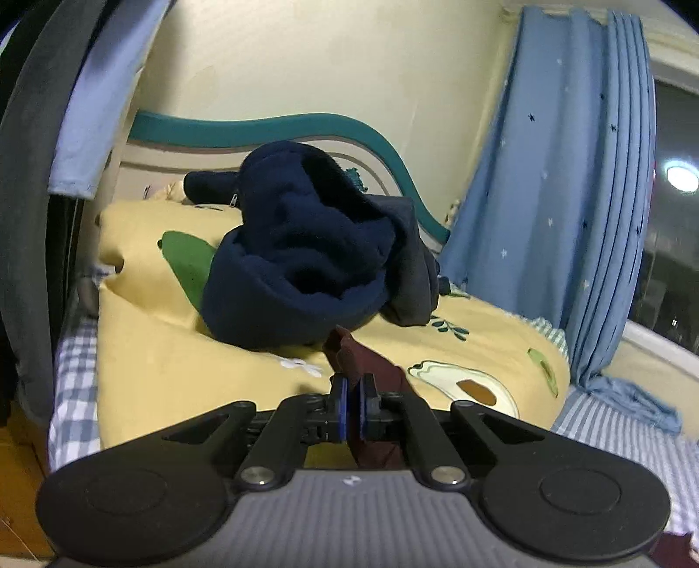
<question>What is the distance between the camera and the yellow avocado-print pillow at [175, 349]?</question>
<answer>Roughly 23.7 cm</answer>
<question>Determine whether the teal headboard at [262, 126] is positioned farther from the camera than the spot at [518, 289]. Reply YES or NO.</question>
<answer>NO</answer>
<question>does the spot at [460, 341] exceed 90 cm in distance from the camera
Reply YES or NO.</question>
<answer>NO</answer>
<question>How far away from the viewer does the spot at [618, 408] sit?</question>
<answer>Roughly 80.7 cm</answer>
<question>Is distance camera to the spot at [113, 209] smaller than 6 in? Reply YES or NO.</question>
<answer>NO</answer>
